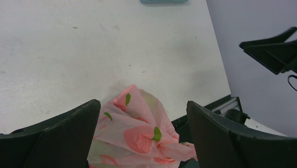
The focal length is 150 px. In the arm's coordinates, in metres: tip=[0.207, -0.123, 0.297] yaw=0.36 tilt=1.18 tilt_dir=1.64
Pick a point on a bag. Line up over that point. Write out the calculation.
Bag: at (140, 133)
Spot straight below the gripper: (80, 111)
Gap right in the picture ≈ 0.070 m
Gap up in the picture ≈ -0.042 m
Picture right, in the arm's axes = (cos(yaw), sin(yaw)) = (cos(0.36), sin(0.36)) = (0.936, 0.352)
Picture up, in the arm's axes = (-sin(yaw), cos(yaw)) = (-0.352, 0.936)
Move = gap right × picture right + gap up × picture up = 0.070 × (0.936, 0.352) + (-0.042) × (-0.352, 0.936) = (0.080, -0.015) m
Target = tip + move = (0.207, -0.123) + (0.080, -0.015) = (0.287, -0.138) m
Distance to move = √(0.080² + (-0.015)²) = 0.081 m
Lined up before moving (within 0.02 m)? 0.081 ≥ 0.02, so no
